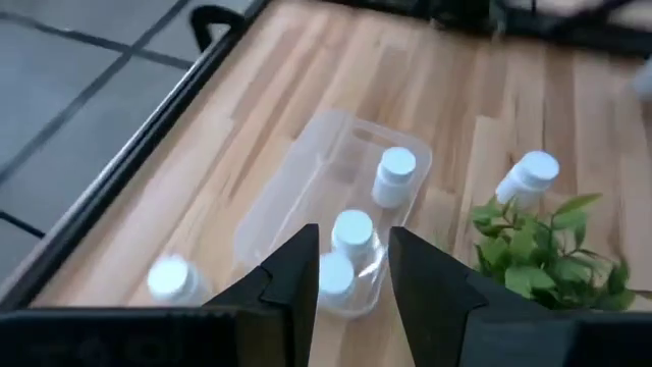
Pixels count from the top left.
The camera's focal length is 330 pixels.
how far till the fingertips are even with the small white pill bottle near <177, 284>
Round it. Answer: Around 14 centimetres
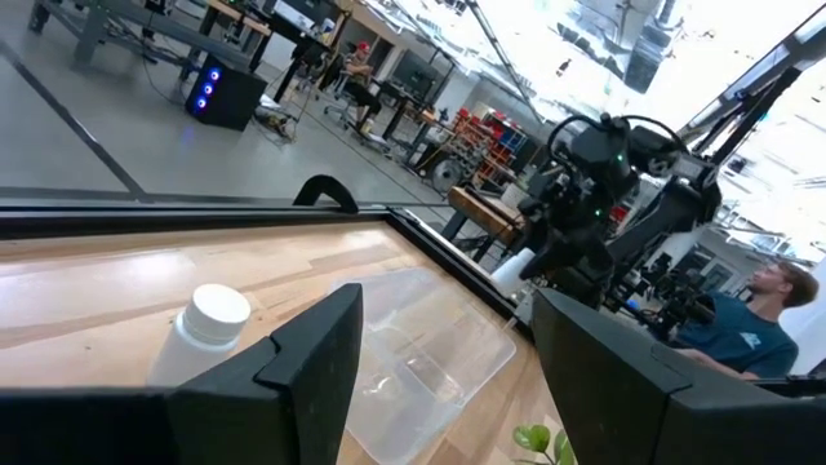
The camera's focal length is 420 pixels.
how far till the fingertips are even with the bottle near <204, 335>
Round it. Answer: Around 12 centimetres
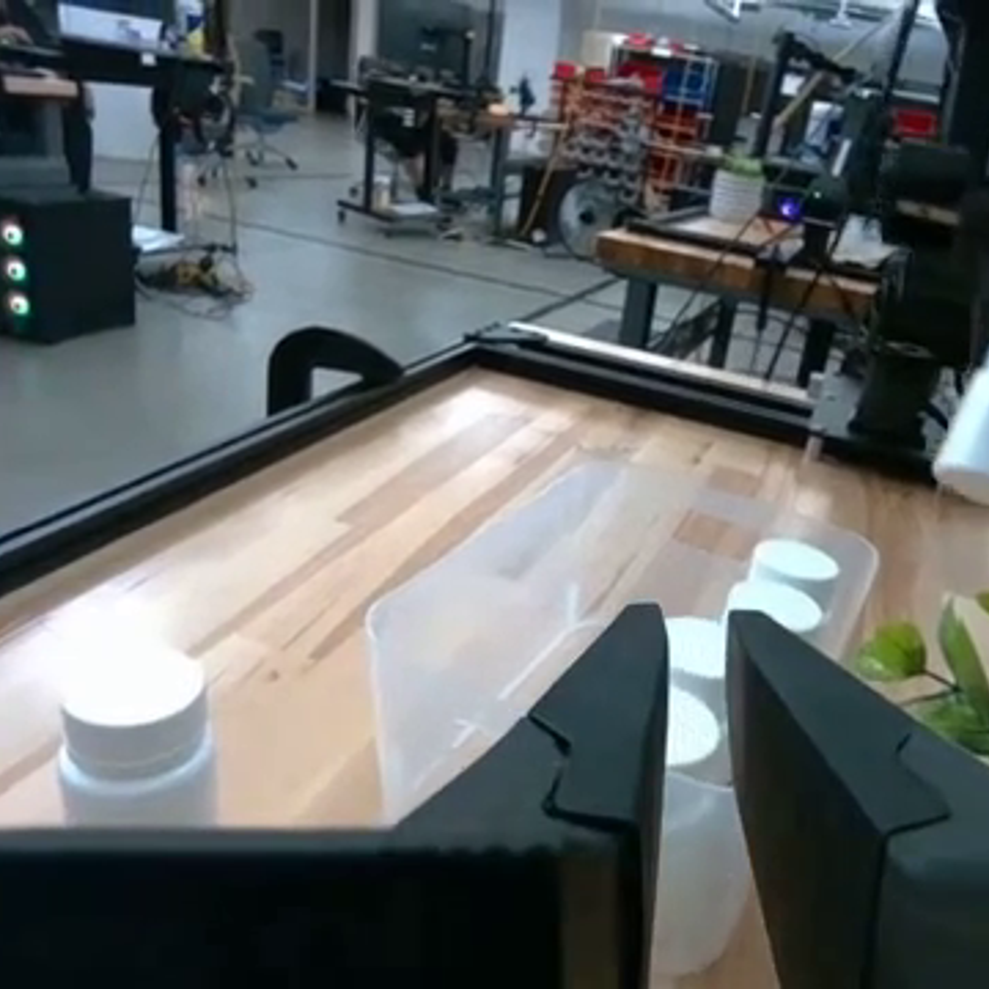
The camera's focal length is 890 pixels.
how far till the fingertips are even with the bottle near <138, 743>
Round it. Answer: Around 10 centimetres
